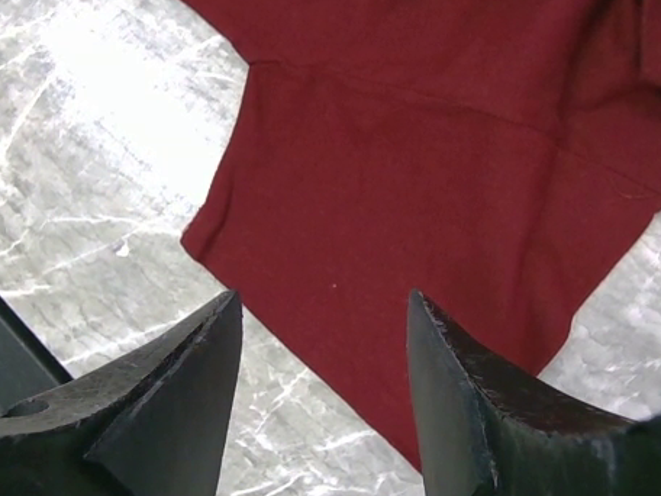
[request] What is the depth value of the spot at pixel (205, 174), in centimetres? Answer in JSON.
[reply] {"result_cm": 30}
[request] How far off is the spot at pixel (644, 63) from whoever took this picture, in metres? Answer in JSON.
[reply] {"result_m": 0.23}
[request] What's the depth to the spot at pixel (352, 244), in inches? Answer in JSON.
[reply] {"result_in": 11}
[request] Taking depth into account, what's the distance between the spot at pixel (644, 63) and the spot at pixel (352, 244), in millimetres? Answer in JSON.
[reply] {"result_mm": 151}
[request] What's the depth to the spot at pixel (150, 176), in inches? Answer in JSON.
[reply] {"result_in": 12}
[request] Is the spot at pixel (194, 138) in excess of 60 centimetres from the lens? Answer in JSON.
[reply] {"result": false}
